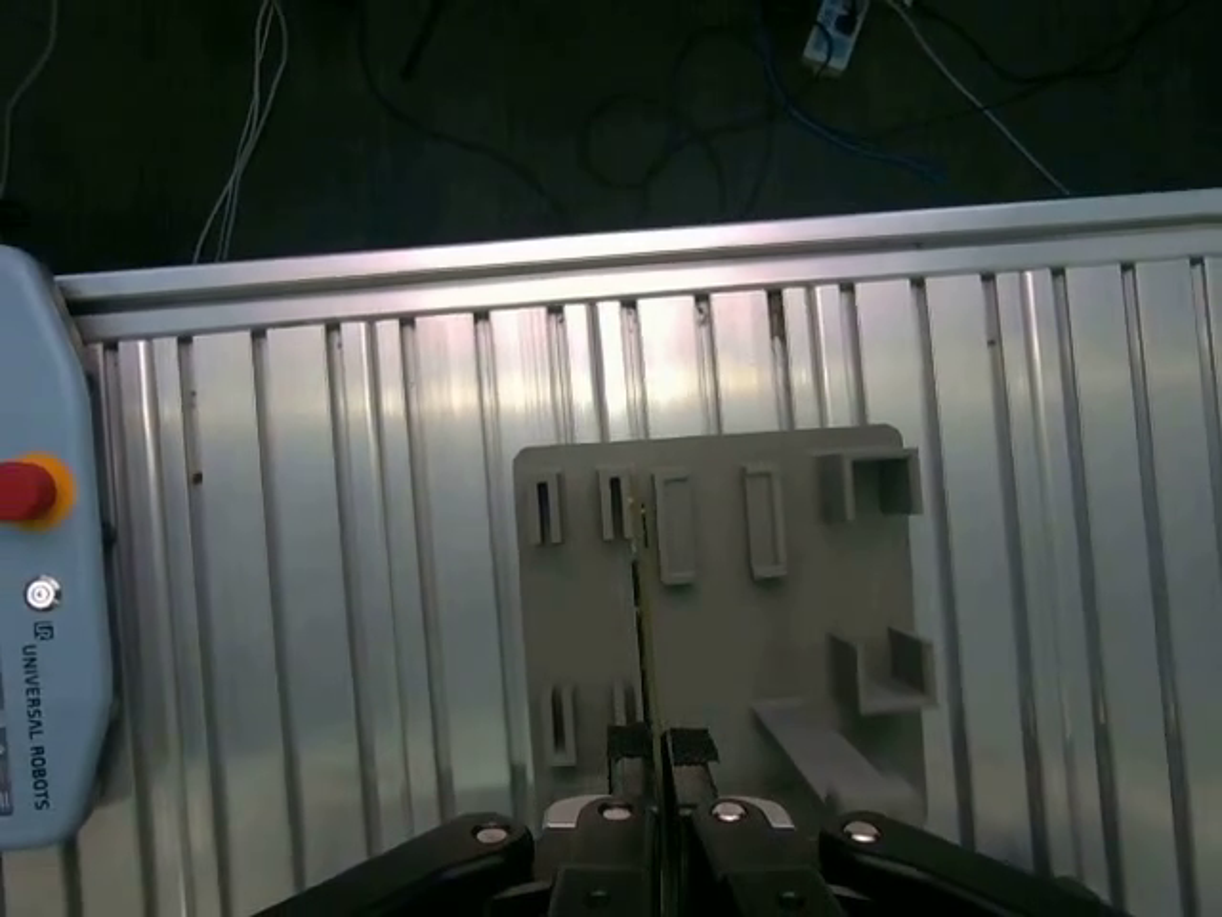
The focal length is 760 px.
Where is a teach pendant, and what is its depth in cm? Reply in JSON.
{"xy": [35, 631], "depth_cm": 36.2}
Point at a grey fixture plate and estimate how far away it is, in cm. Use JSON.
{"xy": [747, 631], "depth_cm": 39.6}
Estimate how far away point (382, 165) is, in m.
1.238
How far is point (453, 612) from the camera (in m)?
0.402
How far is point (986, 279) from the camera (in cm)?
41.8
